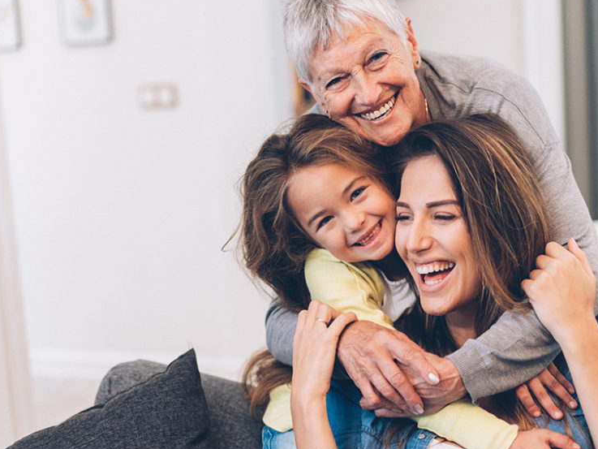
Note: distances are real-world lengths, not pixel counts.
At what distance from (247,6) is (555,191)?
7.63 feet

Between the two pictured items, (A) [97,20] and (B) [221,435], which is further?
(A) [97,20]

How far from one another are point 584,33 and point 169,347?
2.52 metres

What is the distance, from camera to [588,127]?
3822 mm

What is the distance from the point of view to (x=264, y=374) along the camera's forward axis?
1.56 meters

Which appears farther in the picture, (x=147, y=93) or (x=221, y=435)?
(x=147, y=93)

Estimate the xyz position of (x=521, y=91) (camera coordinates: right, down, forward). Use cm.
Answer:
(41, -24, 143)

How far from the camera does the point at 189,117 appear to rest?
3620 mm

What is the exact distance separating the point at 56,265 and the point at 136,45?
3.89 feet

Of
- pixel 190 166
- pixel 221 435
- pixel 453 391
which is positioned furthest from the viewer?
pixel 190 166

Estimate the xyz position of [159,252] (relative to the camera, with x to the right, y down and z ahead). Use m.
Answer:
(-0.67, 0.13, 3.81)

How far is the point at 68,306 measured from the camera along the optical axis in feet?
13.3

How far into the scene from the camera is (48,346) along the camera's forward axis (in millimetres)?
4138

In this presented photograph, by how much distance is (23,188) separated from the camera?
4.03 metres

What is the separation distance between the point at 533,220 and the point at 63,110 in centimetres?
303

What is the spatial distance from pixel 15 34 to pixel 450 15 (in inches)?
82.7

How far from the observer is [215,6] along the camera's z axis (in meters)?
3.45

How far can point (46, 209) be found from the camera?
3.99 m

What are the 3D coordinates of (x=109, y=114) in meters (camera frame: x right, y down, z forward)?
(-0.89, -0.52, 3.77)

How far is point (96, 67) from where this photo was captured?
3.76 metres

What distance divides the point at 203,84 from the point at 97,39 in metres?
0.59

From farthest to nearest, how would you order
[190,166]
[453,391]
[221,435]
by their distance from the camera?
[190,166]
[221,435]
[453,391]

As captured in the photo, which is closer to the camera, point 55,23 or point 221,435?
point 221,435
